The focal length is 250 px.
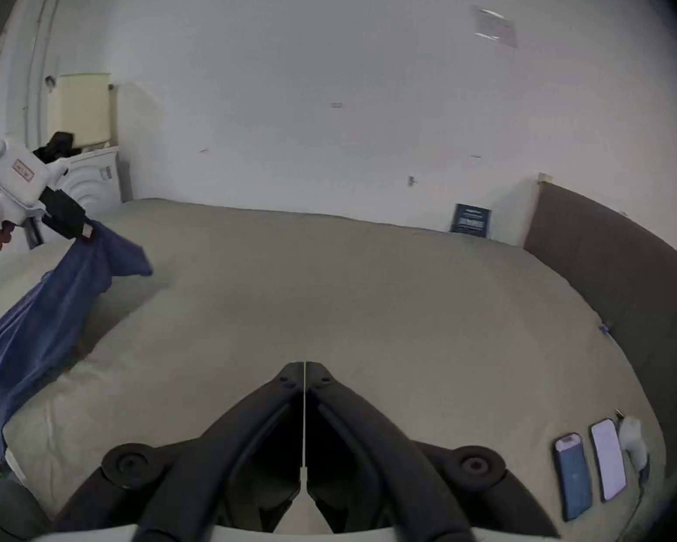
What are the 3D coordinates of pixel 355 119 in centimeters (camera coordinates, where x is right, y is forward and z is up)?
(8.1, 86.8, 60.1)

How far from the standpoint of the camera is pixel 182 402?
0.841ft

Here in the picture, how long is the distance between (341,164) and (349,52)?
0.482m

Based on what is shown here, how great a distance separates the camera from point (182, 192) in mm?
1096

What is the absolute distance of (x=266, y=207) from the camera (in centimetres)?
109.0

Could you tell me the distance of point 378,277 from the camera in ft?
1.968

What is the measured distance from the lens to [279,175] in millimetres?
1010

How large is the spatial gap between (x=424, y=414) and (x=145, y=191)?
165.4 cm

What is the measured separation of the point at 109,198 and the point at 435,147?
1.679m

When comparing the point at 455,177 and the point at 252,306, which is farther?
the point at 455,177

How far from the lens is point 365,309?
48.8cm

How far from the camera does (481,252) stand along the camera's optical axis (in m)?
0.817

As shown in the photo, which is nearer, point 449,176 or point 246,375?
point 246,375

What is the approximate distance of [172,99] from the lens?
0.853 meters

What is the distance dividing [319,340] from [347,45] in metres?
1.052

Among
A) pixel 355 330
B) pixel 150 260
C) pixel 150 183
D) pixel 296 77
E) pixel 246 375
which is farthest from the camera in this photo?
pixel 150 183

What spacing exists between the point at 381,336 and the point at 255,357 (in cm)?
21.6

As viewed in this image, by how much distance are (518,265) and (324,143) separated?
0.877 metres

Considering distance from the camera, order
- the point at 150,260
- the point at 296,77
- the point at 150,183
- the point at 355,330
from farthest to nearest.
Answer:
the point at 150,183 > the point at 296,77 > the point at 150,260 > the point at 355,330

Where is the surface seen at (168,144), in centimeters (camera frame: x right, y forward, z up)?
(-88.1, 97.4, 66.2)

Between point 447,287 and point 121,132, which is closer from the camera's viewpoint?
point 447,287

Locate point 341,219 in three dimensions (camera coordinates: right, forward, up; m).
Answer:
(0.014, 0.979, 0.204)

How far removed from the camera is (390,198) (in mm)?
1009
